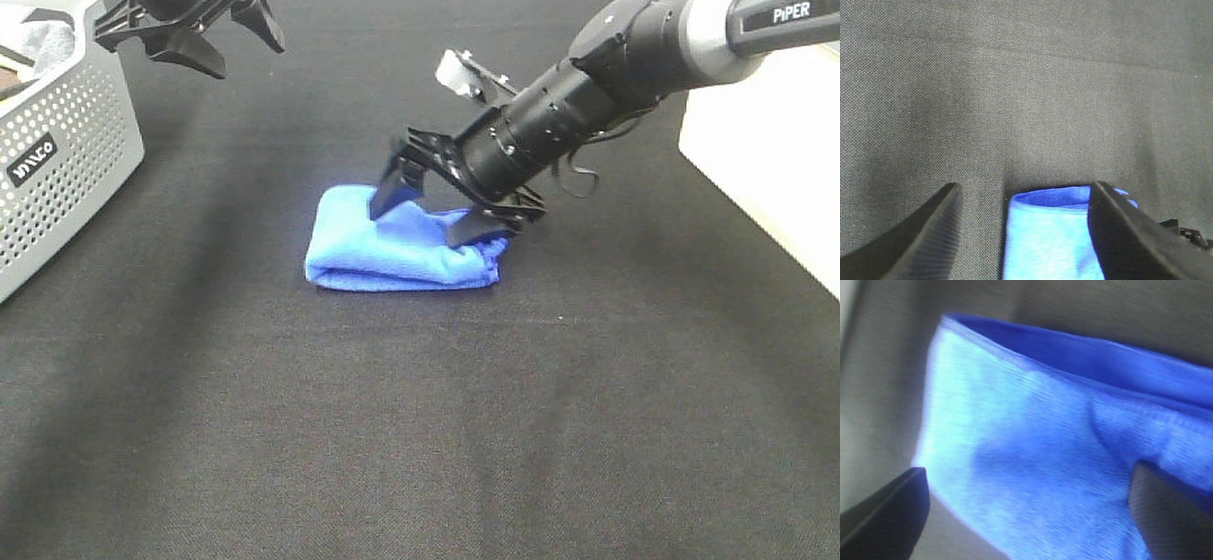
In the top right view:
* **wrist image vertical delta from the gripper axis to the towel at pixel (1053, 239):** 4.7 inches down
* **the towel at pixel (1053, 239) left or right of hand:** right
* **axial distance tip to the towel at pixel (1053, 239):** 4.4 inches
